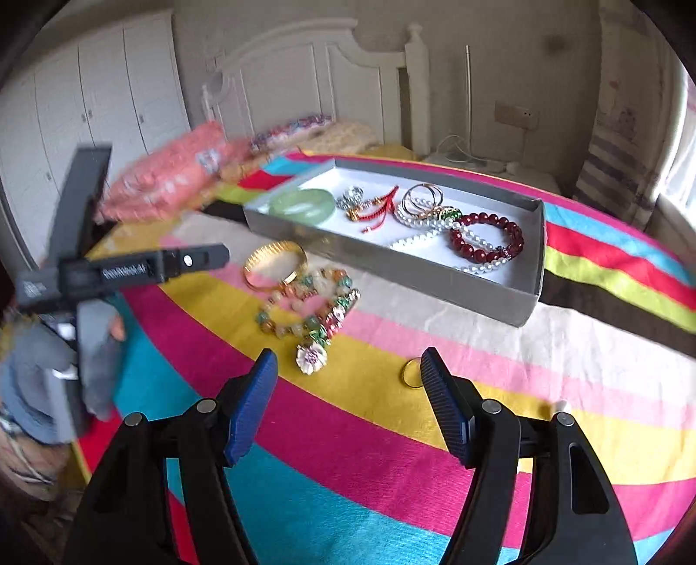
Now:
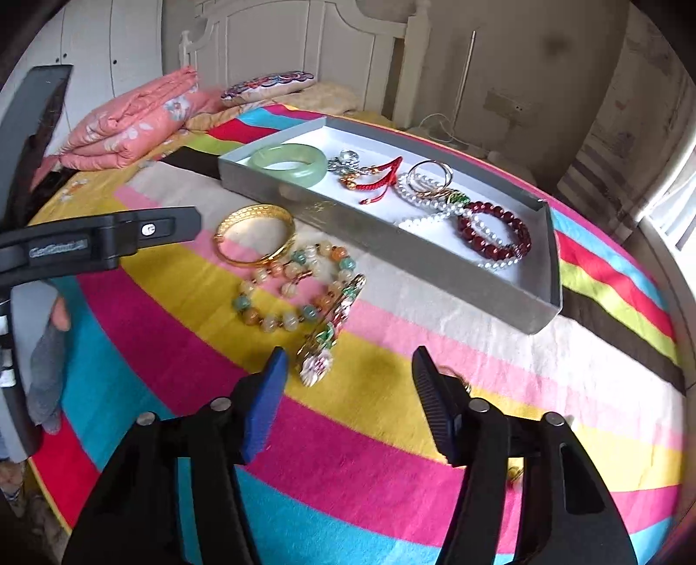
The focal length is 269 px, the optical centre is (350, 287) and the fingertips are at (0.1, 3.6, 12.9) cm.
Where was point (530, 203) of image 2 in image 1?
[525, 205]
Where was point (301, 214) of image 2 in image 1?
[312, 247]
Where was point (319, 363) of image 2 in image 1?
[313, 355]
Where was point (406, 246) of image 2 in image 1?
[397, 263]
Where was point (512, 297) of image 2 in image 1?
[496, 294]
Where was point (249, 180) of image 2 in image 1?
[269, 223]
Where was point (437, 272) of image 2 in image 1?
[426, 281]
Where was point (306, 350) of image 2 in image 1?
[300, 345]
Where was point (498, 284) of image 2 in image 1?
[482, 284]
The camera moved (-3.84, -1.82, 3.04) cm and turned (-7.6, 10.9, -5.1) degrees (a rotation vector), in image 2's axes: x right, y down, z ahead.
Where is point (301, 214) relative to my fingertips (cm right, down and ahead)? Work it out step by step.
Same point in image 1: (312, 247)
Lens distortion: small
With the camera's turn undone = (312, 247) rotated by (7.6, -10.9, 5.1) degrees = (261, 201)
Disparity in x = 261 - 301 = -40 px
Pixels from centre = 261 - 350 = -89 px
Depth = (focal length * move right - pixels from centre * move ahead) / disparity = (269 * (-3.84) - (-89) * 3.04) / (-40) = (-1032.96 - (-270.56)) / (-40) = -762.4 / (-40) = 19.1 cm
Right of the camera ≈ -3.6 cm
Down from the camera ≈ -5.4 cm
Offset = (right, down, depth) - fingertips = (-3.6, -5.4, 19.1) - (0.1, 3.6, 12.9) = (-3.7, -9.0, 6.2) cm
Would the fingertips close on that exact spot? no
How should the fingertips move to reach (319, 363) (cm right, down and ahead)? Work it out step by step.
Same point in image 1: (313, 355)
Lens distortion: small
With the camera's turn undone = (313, 355) rotated by (7.6, -10.9, 5.1) degrees = (256, 314)
Disparity in x = 256 - 319 = -63 px
Pixels from centre = 256 - 350 = -94 px
Depth = (focal length * move right - pixels from centre * move ahead) / disparity = (269 * (-3.84) - (-94) * 3.04) / (-63) = (-1032.96 - (-285.76)) / (-63) = -747.2 / (-63) = 11.9 cm
Right of the camera = (x - centre x) * depth / focal length = (319 - 350) * 11.9 / 269 = -1.4 cm
Down from the camera = (y - centre y) * depth / focal length = (363 - 287) * 11.9 / 269 = 3.4 cm
Offset = (right, down, depth) - fingertips = (-1.4, 3.4, 11.9) - (0.1, 3.6, 12.9) = (-1.5, -0.2, -1.0) cm
Would the fingertips close on that exact spot? yes
